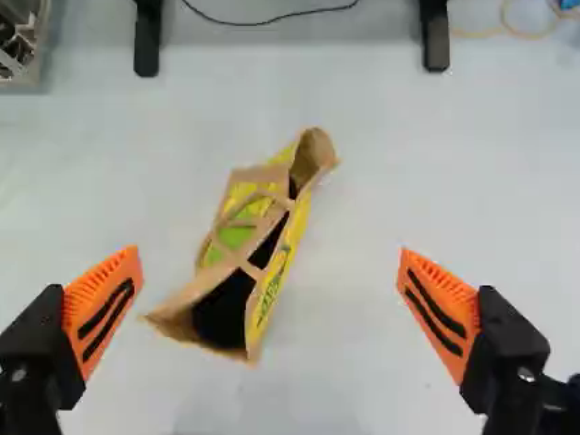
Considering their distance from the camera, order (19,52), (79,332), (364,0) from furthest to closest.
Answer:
(364,0)
(19,52)
(79,332)

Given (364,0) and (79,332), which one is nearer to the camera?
(79,332)

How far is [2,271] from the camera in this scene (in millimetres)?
829

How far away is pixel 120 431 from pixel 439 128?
3.766 feet

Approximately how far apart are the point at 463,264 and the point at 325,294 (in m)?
0.376

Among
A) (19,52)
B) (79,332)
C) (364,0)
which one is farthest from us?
(364,0)

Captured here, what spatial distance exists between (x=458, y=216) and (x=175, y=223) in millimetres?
766

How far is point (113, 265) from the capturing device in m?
0.155

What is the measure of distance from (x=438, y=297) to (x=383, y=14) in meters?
1.104

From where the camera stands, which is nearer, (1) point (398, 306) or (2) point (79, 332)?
(2) point (79, 332)

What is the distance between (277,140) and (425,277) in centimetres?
80.1

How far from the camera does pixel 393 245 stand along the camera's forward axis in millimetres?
900

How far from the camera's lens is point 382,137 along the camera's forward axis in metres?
0.934

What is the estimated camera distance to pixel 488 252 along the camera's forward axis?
2.991ft

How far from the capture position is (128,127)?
2.931 ft

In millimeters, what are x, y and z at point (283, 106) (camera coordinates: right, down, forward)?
(-21, -326, 930)

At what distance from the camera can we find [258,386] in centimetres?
83.6

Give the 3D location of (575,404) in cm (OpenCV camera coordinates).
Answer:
(8.9, 5.8, 11.1)

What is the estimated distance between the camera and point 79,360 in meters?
0.125

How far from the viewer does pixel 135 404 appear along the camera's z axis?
81.3cm

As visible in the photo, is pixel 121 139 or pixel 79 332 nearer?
pixel 79 332

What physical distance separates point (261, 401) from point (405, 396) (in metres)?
0.351

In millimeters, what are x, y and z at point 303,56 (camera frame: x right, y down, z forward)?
(41, -491, 955)
